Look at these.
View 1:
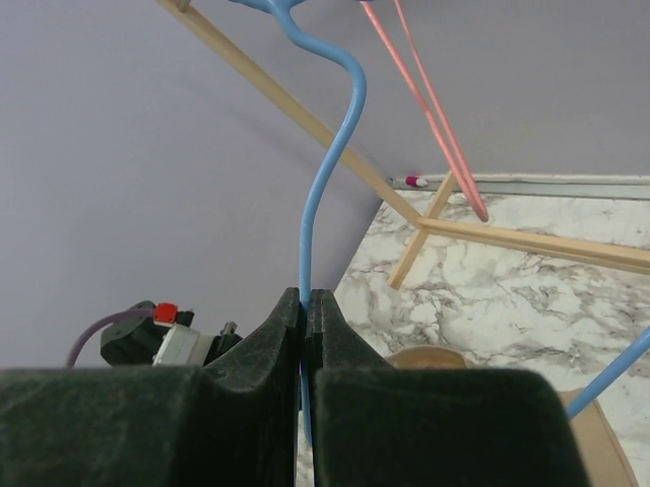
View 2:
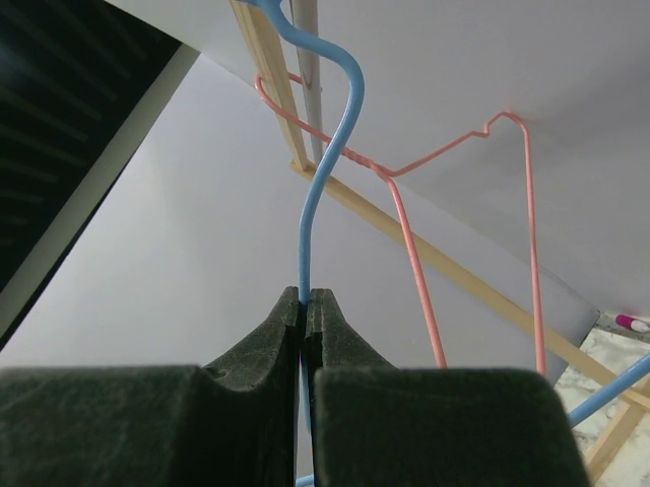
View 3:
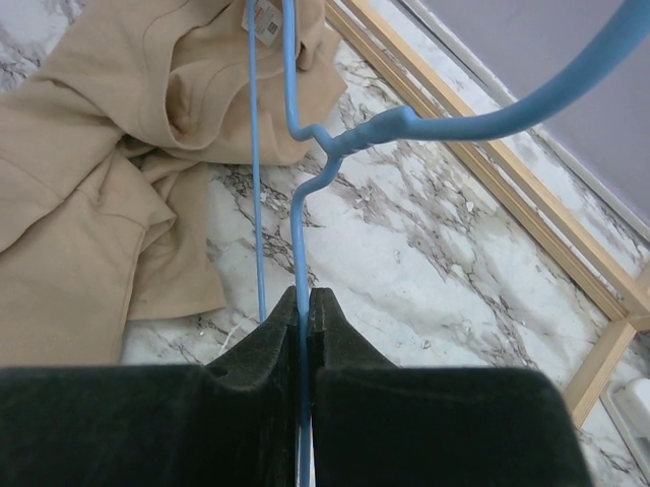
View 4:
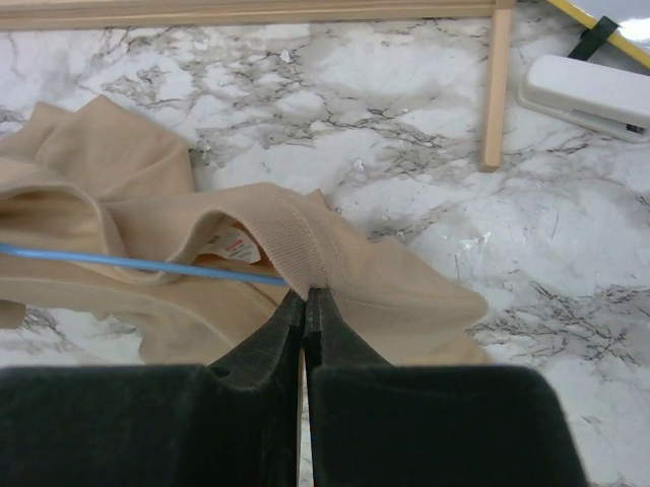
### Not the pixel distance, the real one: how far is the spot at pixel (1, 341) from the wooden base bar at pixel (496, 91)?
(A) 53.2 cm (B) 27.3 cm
A

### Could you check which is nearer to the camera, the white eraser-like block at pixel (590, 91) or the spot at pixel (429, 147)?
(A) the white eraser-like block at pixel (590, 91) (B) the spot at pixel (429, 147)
A

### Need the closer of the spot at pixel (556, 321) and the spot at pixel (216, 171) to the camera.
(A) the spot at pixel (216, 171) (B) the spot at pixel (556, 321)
B

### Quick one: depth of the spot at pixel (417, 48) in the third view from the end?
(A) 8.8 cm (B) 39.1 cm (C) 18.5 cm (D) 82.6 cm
B

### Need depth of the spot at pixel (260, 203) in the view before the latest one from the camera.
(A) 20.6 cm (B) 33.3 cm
B

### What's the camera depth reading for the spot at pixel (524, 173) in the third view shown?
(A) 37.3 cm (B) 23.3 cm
A

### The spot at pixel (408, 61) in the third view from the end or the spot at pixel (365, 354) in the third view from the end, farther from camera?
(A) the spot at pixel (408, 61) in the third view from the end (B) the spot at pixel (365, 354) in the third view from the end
A

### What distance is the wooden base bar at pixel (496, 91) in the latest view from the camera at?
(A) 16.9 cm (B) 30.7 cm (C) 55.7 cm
B

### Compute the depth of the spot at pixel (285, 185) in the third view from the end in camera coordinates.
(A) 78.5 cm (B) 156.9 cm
A

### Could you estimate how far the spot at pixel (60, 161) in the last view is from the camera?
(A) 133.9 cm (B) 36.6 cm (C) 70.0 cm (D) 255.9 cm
B

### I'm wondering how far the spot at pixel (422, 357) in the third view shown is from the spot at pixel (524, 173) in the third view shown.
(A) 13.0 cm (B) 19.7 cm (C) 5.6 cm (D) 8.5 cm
B

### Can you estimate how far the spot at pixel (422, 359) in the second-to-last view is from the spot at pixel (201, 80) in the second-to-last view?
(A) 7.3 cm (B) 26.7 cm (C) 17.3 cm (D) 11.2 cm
B

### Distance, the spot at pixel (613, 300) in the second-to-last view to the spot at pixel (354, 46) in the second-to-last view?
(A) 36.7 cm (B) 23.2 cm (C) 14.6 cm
A

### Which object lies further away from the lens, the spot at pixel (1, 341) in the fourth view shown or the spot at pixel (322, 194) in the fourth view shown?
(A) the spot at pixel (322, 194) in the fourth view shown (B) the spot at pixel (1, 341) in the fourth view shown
B

